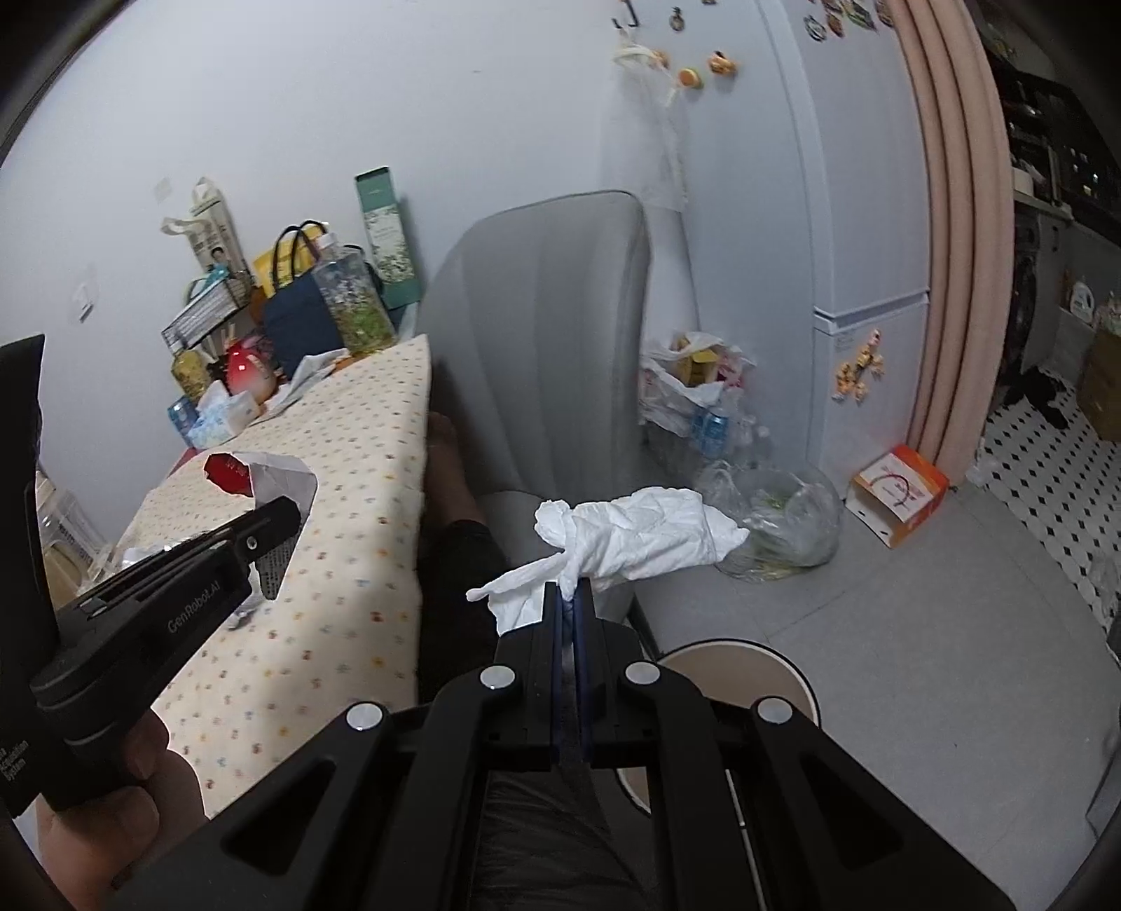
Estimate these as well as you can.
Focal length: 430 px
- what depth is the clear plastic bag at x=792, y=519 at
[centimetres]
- About 82.6 centimeters.
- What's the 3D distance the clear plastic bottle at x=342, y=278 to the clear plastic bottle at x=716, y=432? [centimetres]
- The distance is about 84.8 centimeters.
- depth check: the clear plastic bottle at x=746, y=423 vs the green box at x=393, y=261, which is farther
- The clear plastic bottle is the more distant one.
